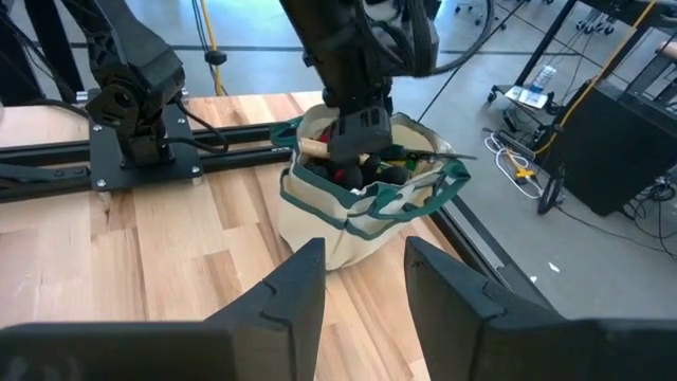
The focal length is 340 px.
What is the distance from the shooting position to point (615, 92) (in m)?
1.92

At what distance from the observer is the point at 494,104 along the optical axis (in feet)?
9.34

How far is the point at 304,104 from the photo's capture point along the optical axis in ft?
2.15

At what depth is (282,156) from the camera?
52.7 cm

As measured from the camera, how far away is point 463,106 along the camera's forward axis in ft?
8.88

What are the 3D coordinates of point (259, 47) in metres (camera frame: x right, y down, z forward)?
(-0.585, -1.108, 2.615)

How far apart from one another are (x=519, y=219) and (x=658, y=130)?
0.80 m

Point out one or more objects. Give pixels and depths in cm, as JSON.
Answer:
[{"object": "bag", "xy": [364, 206], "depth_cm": 32.2}]

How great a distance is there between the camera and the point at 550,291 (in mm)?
1605

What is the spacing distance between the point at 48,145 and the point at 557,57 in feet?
13.67

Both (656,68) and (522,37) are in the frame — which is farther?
(522,37)

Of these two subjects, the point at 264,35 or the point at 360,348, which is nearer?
the point at 360,348

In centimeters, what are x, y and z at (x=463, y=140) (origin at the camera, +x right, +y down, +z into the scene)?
(88.0, -35.7, 236.3)

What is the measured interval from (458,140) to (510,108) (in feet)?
2.39

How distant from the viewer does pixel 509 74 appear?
10.965 ft

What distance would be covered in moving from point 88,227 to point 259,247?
19.4cm

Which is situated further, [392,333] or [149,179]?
[149,179]

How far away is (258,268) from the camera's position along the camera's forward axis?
15.80 inches
